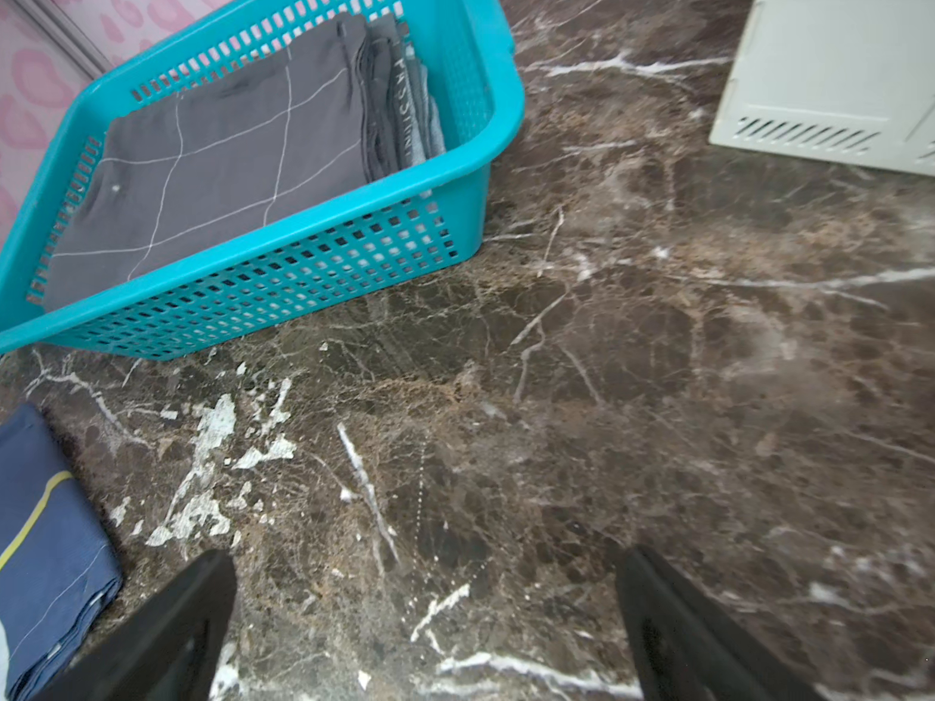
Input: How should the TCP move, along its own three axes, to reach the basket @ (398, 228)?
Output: left by 1.4 cm; up by 4.3 cm; forward by 16.3 cm
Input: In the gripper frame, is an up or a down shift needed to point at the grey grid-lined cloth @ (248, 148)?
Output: up
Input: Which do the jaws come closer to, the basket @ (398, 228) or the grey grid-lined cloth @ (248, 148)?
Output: basket
